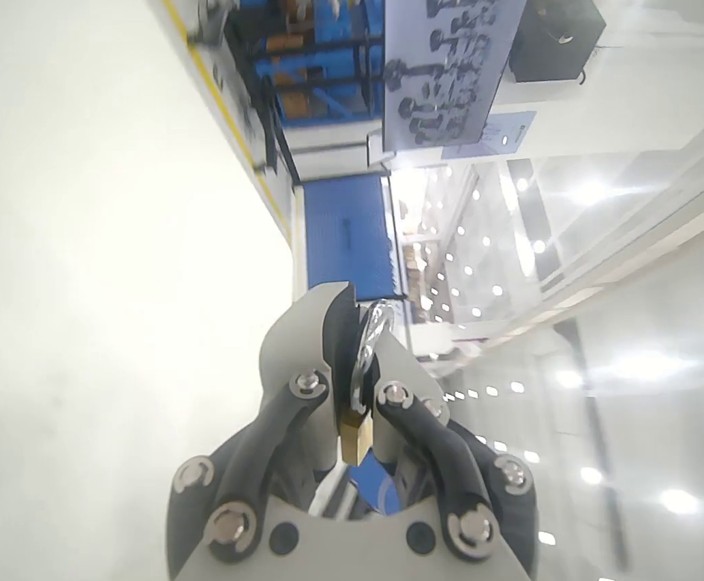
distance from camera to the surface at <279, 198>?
3.35 meters
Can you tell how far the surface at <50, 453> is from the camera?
0.18 meters
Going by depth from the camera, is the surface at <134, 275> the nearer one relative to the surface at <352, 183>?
yes
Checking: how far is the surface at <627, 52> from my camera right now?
2.85 meters
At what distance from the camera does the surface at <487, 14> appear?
1.86 meters
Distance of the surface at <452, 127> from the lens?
2.64 meters
